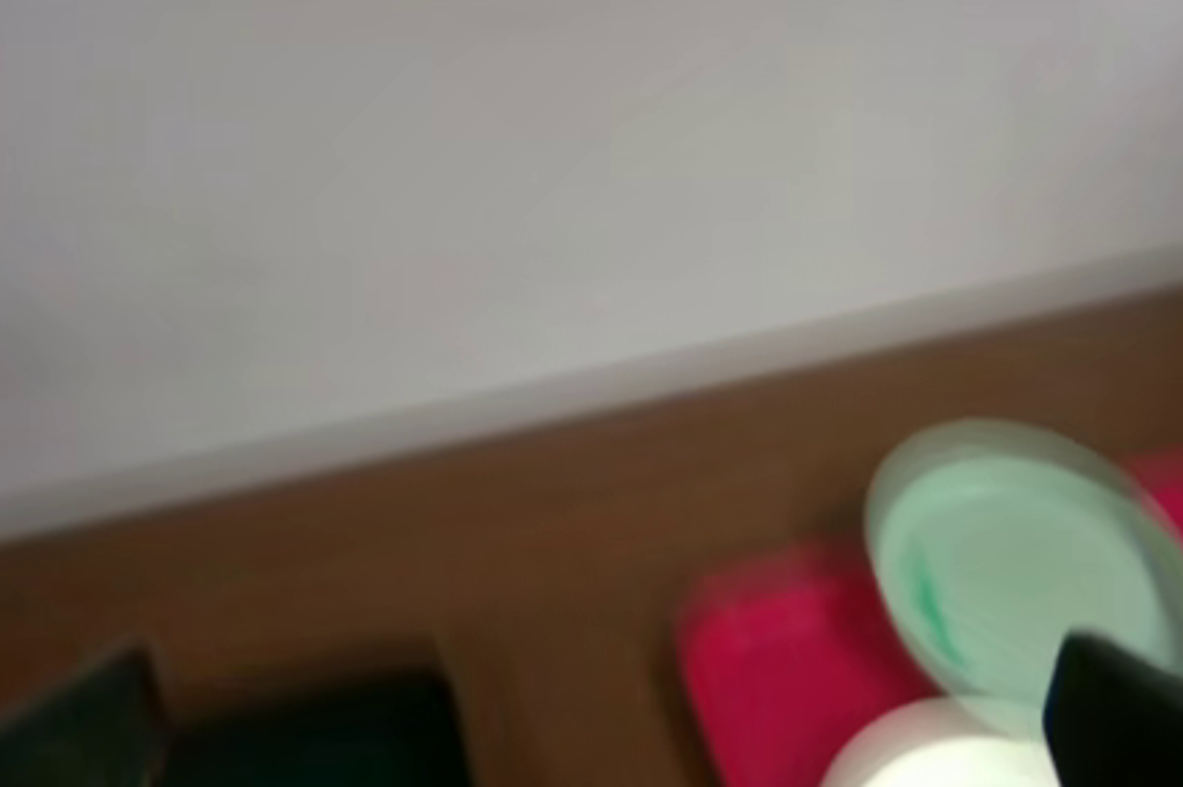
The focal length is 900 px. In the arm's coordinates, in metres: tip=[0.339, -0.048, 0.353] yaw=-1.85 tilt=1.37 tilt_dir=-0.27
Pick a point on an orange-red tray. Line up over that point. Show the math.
Orange-red tray: pixel (746, 671)
Going straight down, the gripper lands: below the image
Offset right in the image ≈ 0.069 m
Offset up in the image ≈ 0.239 m
Image right, in the arm's axes = (cos(yaw), sin(yaw)) = (cos(-1.85), sin(-1.85)) = (-0.276, -0.961)
Image up, in the arm's axes = (-sin(yaw), cos(yaw)) = (0.961, -0.276)
Move = offset right × image right + offset up × image up = 0.069 × (-0.276, -0.961) + 0.239 × (0.961, -0.276) = (0.211, -0.132) m
New position = tip + move = (0.339, -0.048) + (0.211, -0.132) = (0.550, -0.180) m
Distance to move = √(0.211² + (-0.132)²) = 0.249 m
Lined up to begin with (within 0.02 m)? 0.249 ≥ 0.02, so no
